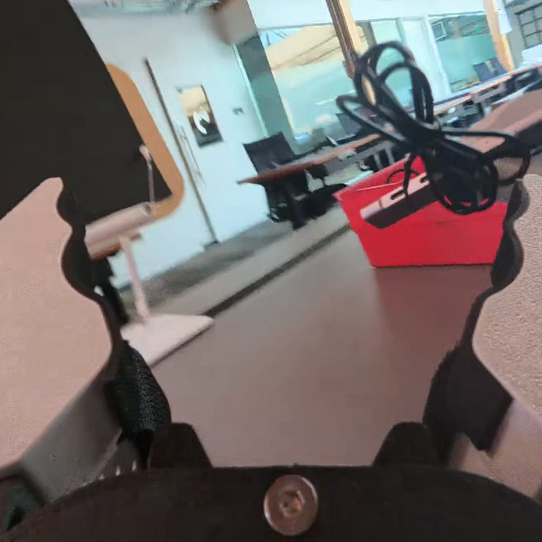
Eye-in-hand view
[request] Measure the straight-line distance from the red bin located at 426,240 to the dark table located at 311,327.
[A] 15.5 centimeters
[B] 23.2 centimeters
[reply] A
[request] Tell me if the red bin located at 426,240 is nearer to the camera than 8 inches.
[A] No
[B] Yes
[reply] A
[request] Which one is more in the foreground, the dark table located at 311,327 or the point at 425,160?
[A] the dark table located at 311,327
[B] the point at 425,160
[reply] B
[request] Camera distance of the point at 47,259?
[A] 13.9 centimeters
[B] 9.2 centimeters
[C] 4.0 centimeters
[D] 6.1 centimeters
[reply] B
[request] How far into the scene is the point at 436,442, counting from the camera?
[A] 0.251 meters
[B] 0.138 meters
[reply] A
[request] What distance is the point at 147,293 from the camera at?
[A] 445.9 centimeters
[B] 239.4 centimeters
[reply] A
